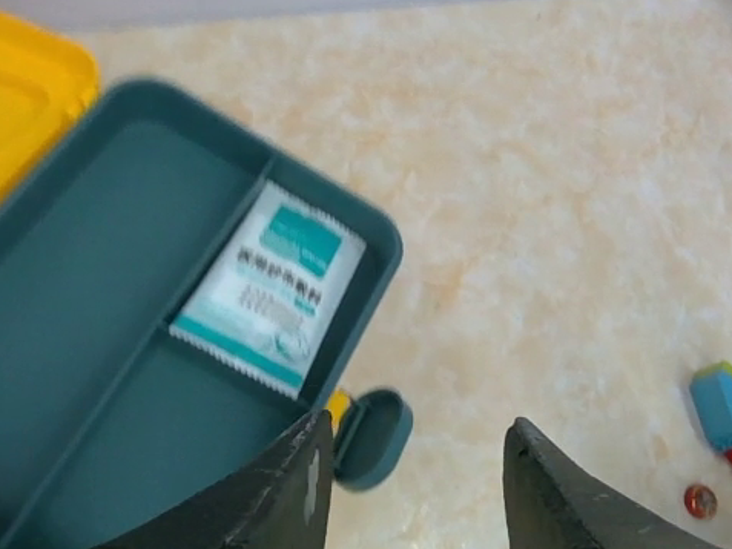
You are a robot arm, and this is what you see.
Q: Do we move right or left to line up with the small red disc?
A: Right
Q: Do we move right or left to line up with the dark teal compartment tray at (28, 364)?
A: Left
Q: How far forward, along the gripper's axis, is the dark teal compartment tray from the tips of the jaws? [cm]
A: 8.9 cm
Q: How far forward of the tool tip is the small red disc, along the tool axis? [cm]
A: 15.3 cm
